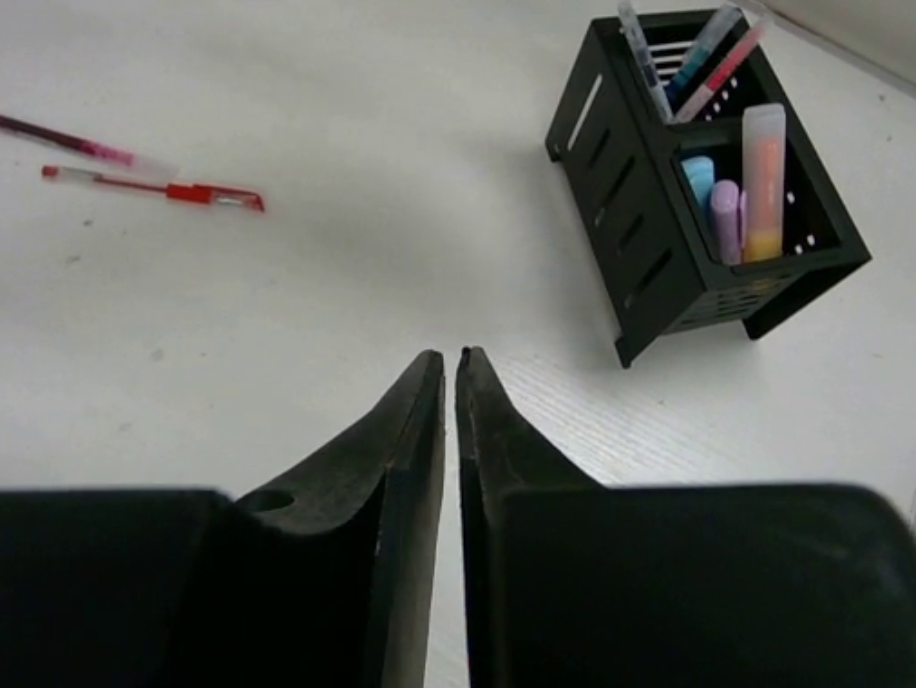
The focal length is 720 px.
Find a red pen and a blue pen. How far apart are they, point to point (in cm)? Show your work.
Red pen: pixel (207, 194), depth ≈ 48.9 cm
Blue pen: pixel (721, 22), depth ≈ 44.8 cm
Offset in the image plane ≈ 35.4 cm
Depth offset = 48.9 - 44.8 = 4.1 cm
Distance = √(offset in the image plane² + depth offset²) = √(35.4² + 4.1²) = 35.6 cm
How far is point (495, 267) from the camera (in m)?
0.50
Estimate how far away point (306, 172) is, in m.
0.51
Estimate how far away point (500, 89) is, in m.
0.57
